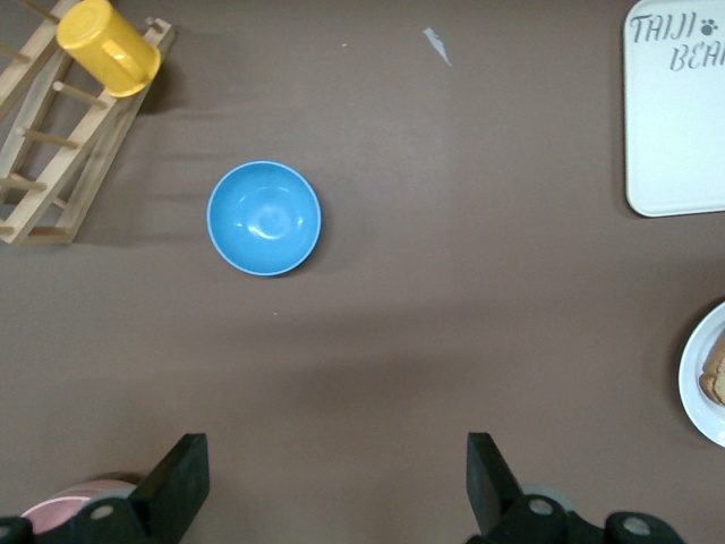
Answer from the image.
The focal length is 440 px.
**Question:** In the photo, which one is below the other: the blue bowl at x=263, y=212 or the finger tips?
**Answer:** the finger tips

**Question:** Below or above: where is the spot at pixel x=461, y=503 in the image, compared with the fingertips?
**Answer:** below

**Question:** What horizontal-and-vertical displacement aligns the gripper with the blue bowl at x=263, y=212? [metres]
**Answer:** left: 0.12 / up: 0.11

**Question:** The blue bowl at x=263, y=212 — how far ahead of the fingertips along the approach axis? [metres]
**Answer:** 0.40

